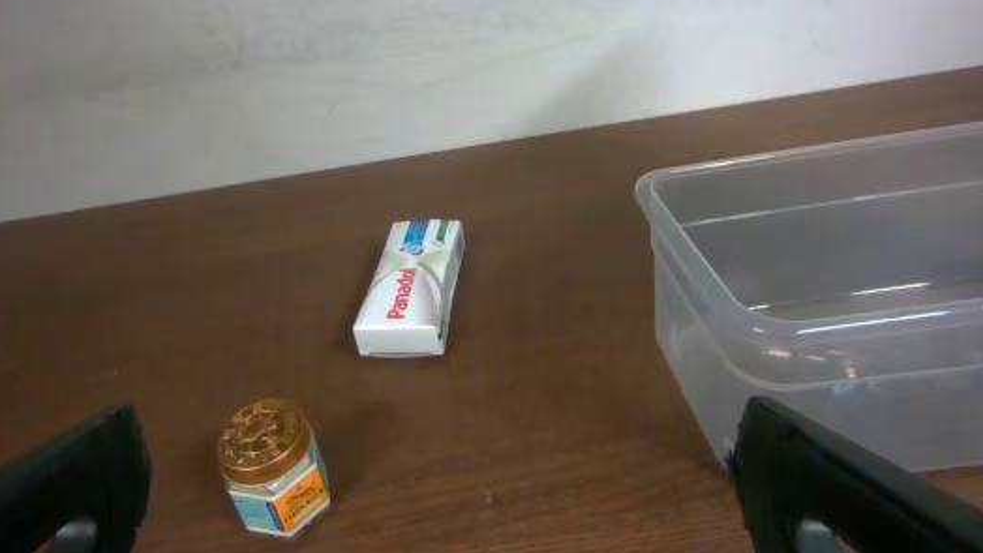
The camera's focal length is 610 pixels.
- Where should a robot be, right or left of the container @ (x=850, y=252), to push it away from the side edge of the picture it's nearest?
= right
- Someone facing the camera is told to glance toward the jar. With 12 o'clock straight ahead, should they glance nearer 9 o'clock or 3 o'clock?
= 3 o'clock
